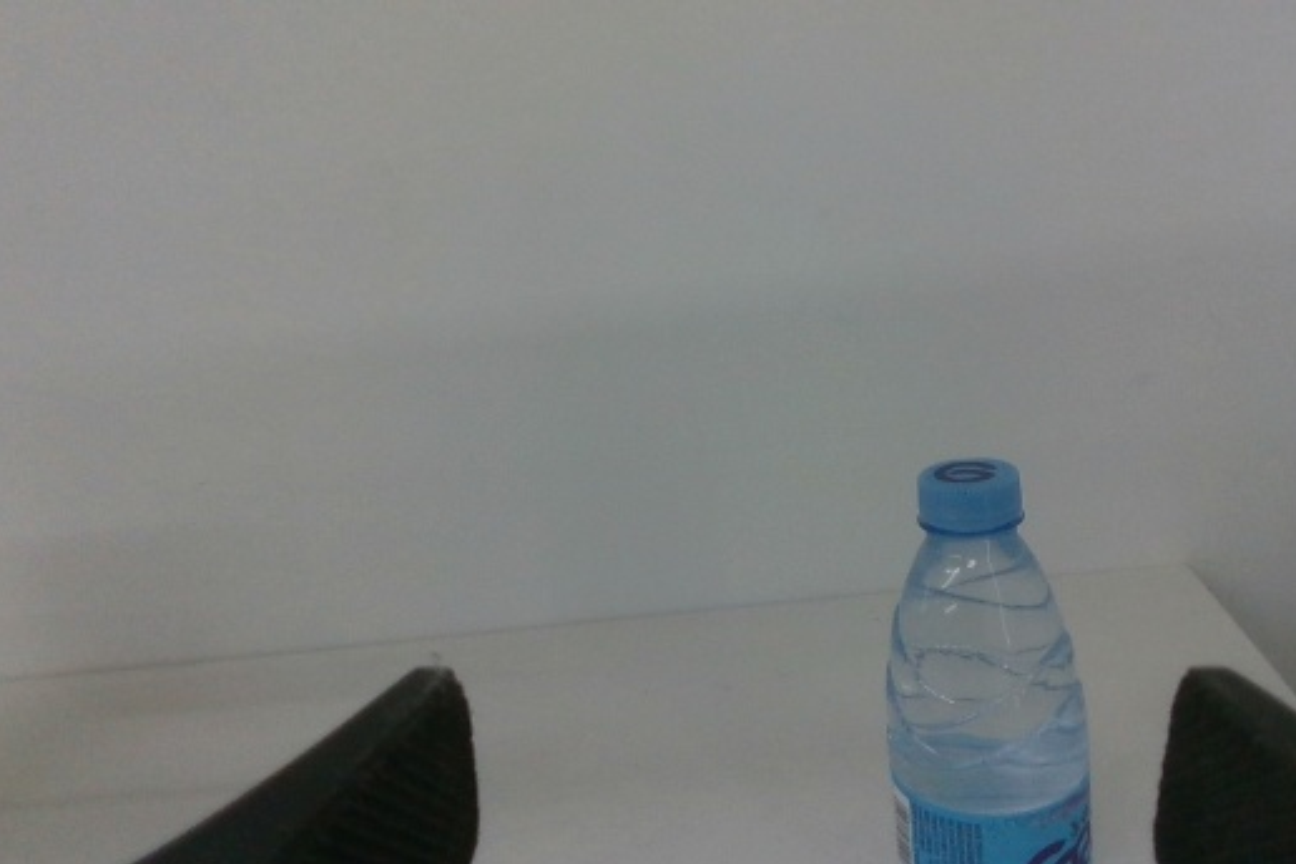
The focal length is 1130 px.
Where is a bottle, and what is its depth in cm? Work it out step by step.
Pixel: (985, 689)
Edge pixels: (887, 681), (1078, 681)
Span in the image = 1078 − 887 = 191 px
True span ≈ 6.1 cm
Depth = focal length × true span ÷ span in the image = 1130 × 6.1 ÷ 191 = 36.1 cm
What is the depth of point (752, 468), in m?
0.644
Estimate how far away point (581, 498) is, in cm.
65.2
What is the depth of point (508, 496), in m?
0.652
